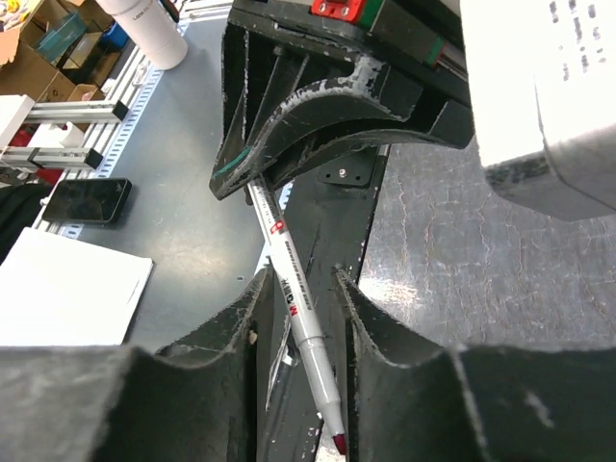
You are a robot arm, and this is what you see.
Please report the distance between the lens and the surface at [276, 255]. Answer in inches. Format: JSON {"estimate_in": 5.7}
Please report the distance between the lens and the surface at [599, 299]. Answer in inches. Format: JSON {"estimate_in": 13.5}
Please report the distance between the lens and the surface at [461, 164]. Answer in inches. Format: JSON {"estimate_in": 17.5}
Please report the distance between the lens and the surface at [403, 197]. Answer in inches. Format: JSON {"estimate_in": 17.8}
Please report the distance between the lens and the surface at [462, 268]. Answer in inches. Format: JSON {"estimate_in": 15.6}
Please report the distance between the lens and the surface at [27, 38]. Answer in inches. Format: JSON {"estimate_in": 80.9}
